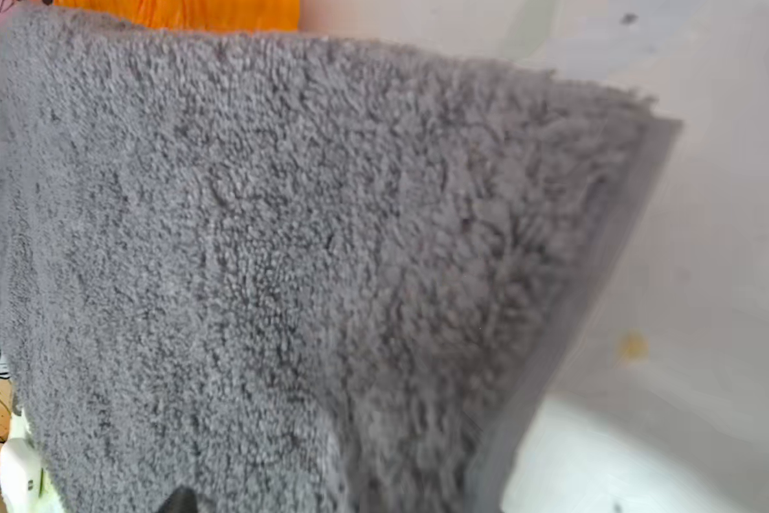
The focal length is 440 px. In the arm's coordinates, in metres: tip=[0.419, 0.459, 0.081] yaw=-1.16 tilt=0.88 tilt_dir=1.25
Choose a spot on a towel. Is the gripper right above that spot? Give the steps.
Towel: pixel (306, 238)
Spot straight below the gripper: (353, 494)
Offset right in the picture ≈ -0.012 m
Offset up in the picture ≈ 0.058 m
Picture right, in the arm's axes = (cos(yaw), sin(yaw)) = (cos(-1.16), sin(-1.16)) = (0.399, -0.917)
Picture up, in the arm's axes = (-sin(yaw), cos(yaw)) = (0.917, 0.399)
Move = offset right × picture right + offset up × picture up = -0.012 × (0.399, -0.917) + 0.058 × (0.917, 0.399) = (0.048, 0.034) m
Goal = tip + move = (0.419, 0.459) + (0.048, 0.034) = (0.467, 0.493) m
Distance to move = √(0.048² + 0.034²) = 0.059 m
Lined up (within 0.02 m)? 0.059 ≥ 0.02, so no
